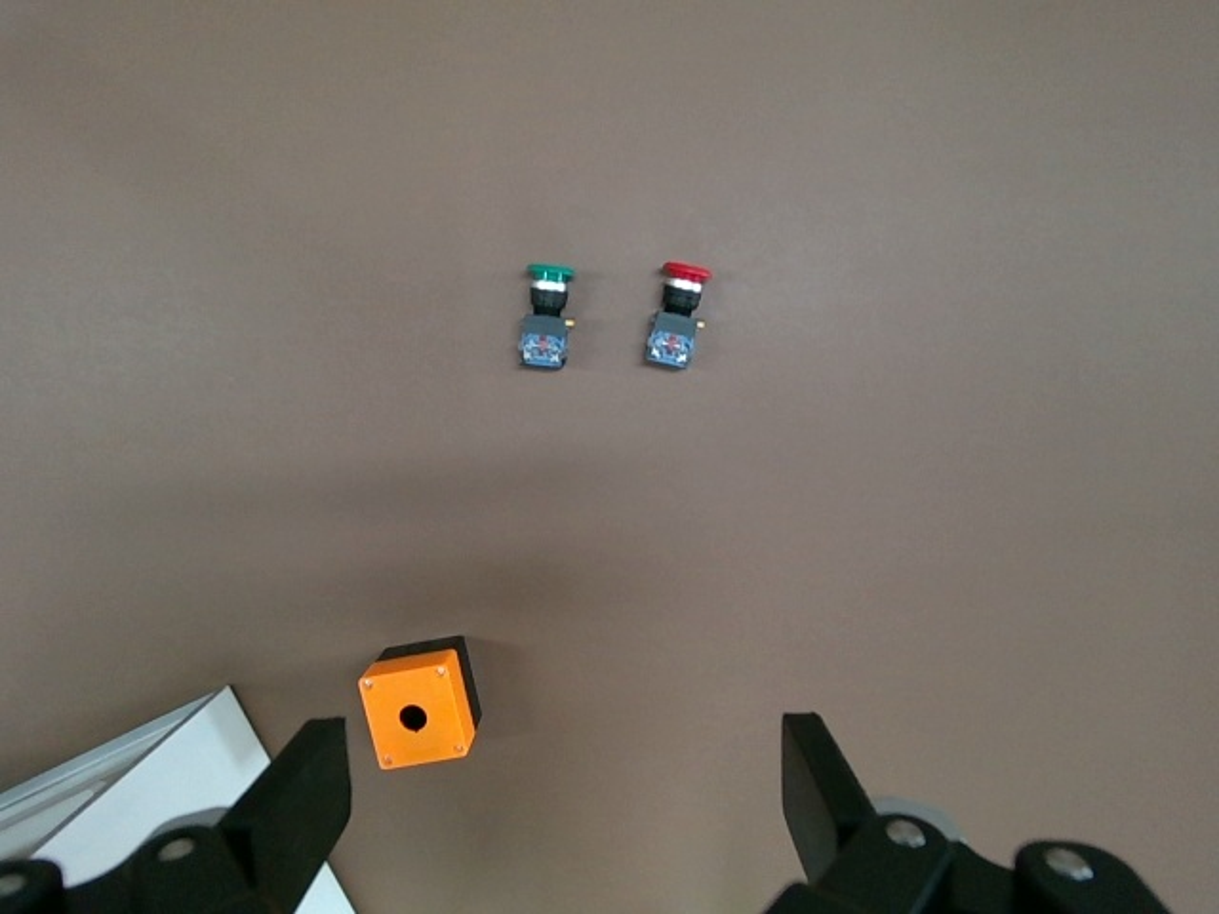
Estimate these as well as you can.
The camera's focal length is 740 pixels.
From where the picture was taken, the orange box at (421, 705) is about 0.574 metres away.
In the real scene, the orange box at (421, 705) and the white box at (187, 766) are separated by 0.178 metres, point to point.
